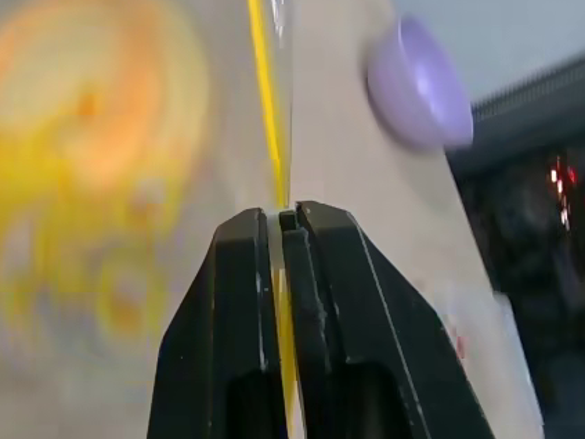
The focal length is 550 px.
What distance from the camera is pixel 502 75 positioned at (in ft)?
2.392

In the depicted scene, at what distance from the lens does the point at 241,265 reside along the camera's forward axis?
0.075 m

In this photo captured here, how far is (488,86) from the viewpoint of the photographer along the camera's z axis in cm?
73.5

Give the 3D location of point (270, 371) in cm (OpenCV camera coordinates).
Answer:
(-0.3, 1.7, 6.5)

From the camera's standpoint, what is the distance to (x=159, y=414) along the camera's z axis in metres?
0.062

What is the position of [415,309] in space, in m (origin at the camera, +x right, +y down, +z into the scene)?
(0.015, 0.011, 0.070)

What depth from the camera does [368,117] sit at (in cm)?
48.4

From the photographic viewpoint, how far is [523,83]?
72.0cm

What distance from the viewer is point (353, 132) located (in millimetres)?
451

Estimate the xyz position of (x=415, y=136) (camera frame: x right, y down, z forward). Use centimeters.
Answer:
(10.3, -7.2, 47.7)

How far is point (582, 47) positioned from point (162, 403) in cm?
76.4

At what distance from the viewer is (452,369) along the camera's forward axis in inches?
2.60

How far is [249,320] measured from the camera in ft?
0.223
